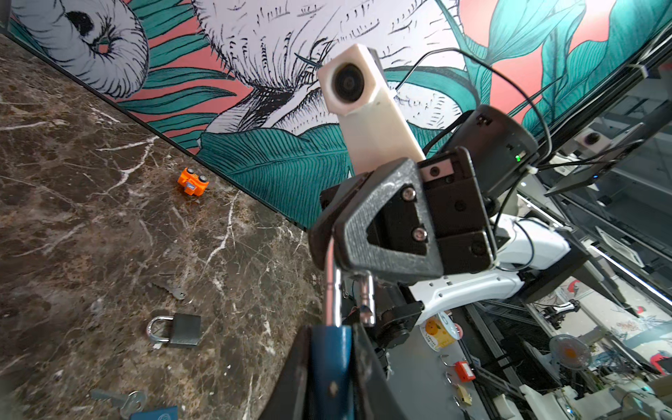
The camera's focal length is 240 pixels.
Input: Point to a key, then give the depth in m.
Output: x=123, y=399, 0.204 metres
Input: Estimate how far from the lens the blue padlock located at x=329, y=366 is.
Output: ~0.067 metres
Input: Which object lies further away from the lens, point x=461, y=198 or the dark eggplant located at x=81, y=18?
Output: Not in frame
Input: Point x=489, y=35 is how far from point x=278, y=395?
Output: ~0.633 metres
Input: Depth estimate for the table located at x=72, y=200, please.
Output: ~0.282 metres
